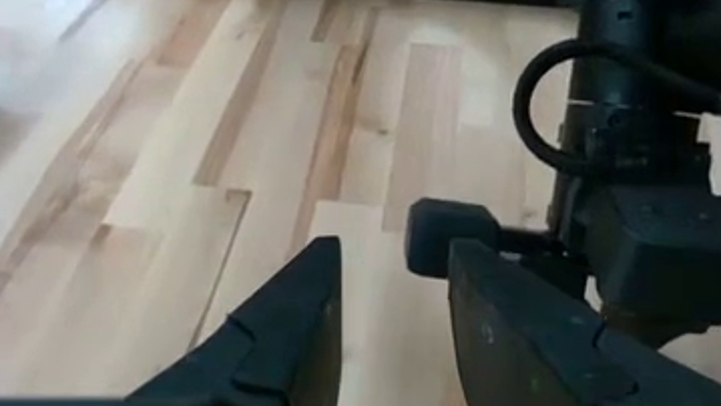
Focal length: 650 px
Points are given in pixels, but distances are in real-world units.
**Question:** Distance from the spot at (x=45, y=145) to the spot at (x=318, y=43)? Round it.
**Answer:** About 9in

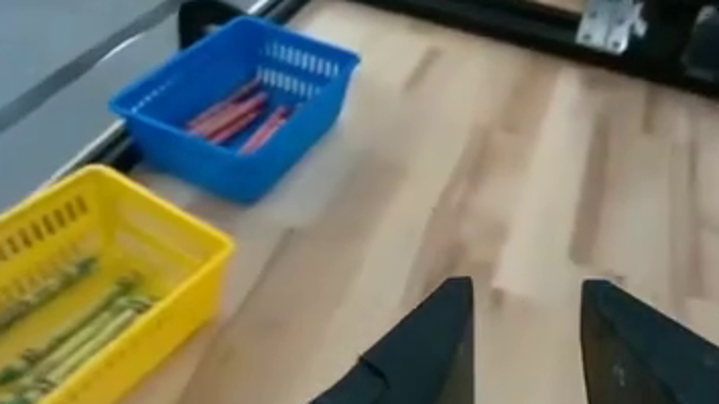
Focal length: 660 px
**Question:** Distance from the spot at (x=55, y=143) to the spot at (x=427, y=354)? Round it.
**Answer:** About 76in

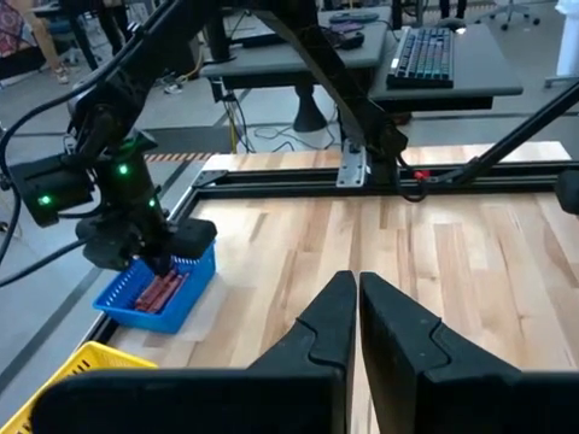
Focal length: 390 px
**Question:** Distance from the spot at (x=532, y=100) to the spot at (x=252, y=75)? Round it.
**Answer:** About 100in

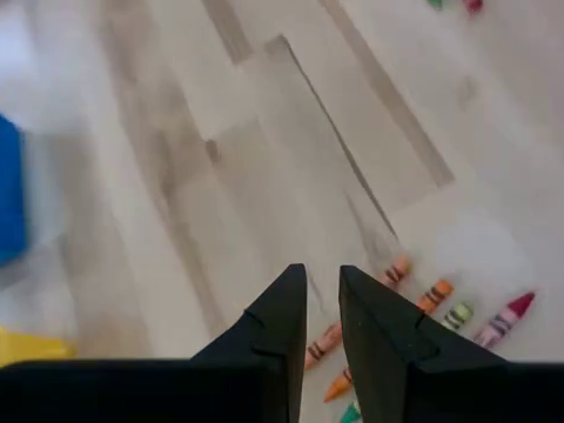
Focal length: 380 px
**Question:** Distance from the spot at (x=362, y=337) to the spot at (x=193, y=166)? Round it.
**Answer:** About 9in

